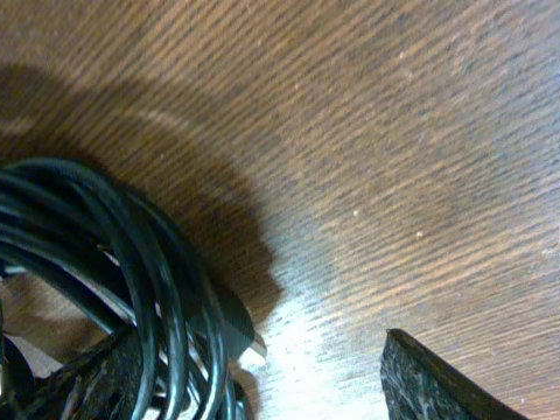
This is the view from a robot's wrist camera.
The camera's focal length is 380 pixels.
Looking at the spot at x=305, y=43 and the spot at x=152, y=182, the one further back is the spot at x=152, y=182.
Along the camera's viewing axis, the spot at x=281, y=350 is 14 cm out.
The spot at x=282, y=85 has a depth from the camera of 10 cm.
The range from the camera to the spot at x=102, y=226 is 11 cm.
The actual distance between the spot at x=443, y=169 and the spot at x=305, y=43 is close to 5 cm.
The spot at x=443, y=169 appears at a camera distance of 10 cm.
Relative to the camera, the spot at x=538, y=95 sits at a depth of 9 cm.
